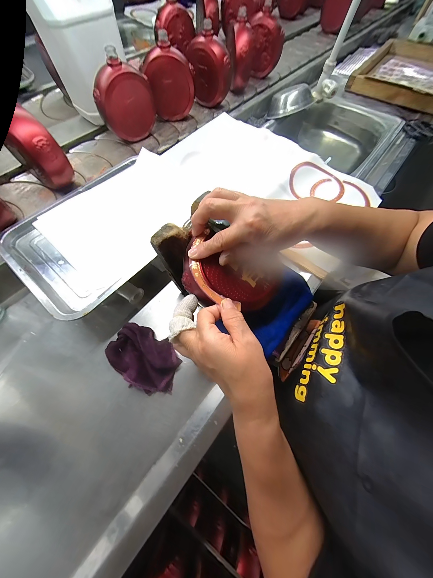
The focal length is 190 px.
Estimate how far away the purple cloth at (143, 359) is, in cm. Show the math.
Endpoints: (106, 346), (172, 387)
Actual span ~ 12.3 cm
Span in the image = sqrt((172 - 106)**2 + (387 - 346)**2) = 78 px
Depth = focal length * actual span / span in the image = 190 * 12.3 / 78 = 30.0 cm
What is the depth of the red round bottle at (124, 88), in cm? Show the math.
Endpoints: (105, 46), (140, 141)
Actual span ~ 25.0 cm
Span in the image = sqrt((140 - 105)**2 + (141 - 46)**2) = 101 px
Depth = focal length * actual span / span in the image = 190 * 25.0 / 101 = 47.0 cm
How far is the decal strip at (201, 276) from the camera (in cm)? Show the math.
Endpoints: (200, 236), (239, 311)
Actual span ~ 10.5 cm
Span in the image = sqrt((239 - 200)**2 + (311 - 236)**2) = 85 px
Depth = focal length * actual span / span in the image = 190 * 10.5 / 85 = 23.5 cm
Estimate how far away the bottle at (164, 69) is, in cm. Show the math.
Endpoints: (158, 30), (188, 114)
Actual span ~ 24.1 cm
Span in the image = sqrt((188 - 158)**2 + (114 - 30)**2) = 89 px
Depth = focal length * actual span / span in the image = 190 * 24.1 / 89 = 51.4 cm
